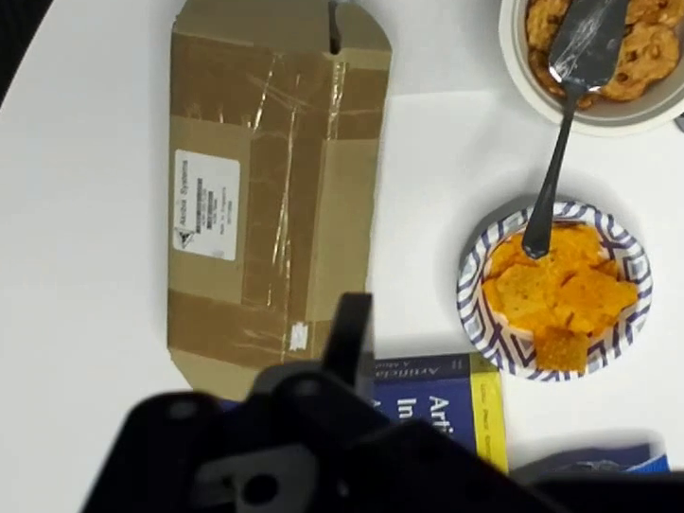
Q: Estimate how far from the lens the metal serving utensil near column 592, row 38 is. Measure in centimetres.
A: 44.9 centimetres from the camera.
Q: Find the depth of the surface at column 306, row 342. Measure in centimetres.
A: Approximately 53.1 centimetres.
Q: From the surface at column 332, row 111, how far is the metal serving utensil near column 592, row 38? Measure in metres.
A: About 0.182 metres, straight-line.
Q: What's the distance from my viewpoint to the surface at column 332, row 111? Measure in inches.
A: I'd estimate 18.4 inches.
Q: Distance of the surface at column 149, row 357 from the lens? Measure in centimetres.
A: 63.1 centimetres or so.
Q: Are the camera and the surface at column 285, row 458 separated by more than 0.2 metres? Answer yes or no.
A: no
